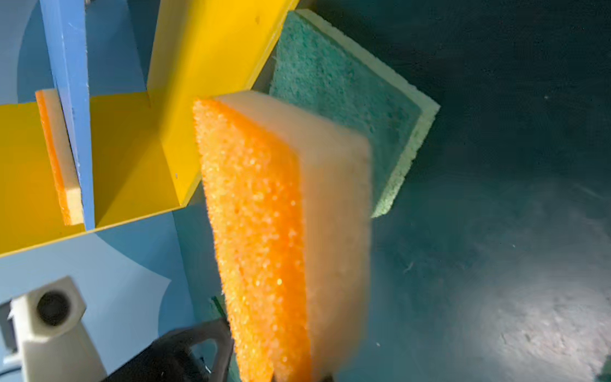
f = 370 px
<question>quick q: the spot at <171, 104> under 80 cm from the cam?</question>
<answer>Yes.</answer>
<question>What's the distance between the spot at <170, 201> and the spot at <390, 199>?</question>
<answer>44.6 cm.</answer>
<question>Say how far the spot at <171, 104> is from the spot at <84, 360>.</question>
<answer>34.6 cm.</answer>
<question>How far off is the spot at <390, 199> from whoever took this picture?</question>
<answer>20.9 cm.</answer>
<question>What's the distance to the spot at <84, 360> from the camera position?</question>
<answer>23.9 cm.</answer>
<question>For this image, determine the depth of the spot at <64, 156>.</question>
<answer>37.2 cm.</answer>
